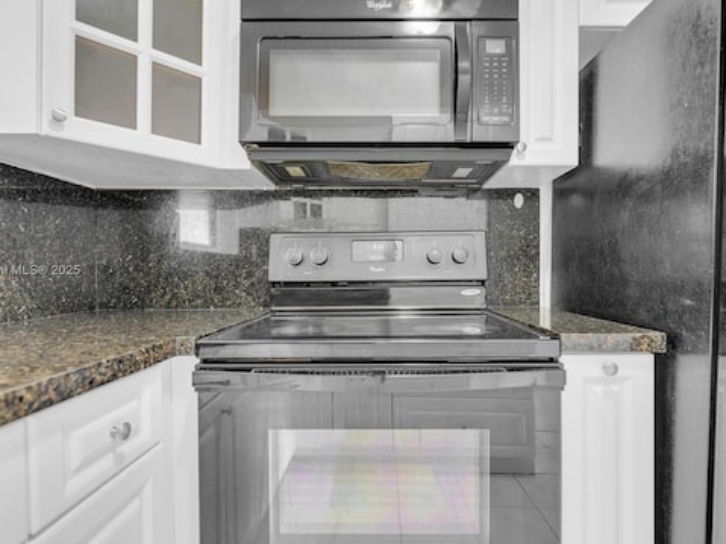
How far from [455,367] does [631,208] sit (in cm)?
64

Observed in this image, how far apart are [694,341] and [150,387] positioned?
1119 mm

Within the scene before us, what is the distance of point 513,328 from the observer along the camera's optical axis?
49.7 inches

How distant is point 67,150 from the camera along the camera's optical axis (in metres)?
1.17

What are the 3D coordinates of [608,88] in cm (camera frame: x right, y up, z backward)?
(68, 51, -135)

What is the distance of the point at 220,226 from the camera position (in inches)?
69.5

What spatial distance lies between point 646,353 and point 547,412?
0.89ft

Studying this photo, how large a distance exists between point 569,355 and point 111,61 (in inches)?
48.9

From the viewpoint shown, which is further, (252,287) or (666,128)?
(252,287)

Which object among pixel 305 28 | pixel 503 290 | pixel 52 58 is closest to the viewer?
pixel 52 58

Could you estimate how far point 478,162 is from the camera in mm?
1409

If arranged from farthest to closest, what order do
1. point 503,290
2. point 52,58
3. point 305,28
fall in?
1. point 503,290
2. point 305,28
3. point 52,58

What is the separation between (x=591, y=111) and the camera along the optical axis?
1450 mm

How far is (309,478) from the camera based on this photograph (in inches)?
41.4

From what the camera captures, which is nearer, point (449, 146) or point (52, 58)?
point (52, 58)

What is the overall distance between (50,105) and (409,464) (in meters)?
1.05

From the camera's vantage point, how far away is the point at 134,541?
96 cm

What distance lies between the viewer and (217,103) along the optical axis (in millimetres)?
1364

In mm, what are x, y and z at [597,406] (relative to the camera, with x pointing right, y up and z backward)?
(531, -305, -1108)

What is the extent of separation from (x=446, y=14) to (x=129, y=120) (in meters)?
0.83

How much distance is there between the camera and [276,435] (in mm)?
1050

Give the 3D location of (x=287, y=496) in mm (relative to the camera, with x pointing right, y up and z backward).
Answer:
(-160, -474, -1048)

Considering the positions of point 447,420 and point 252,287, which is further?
point 252,287
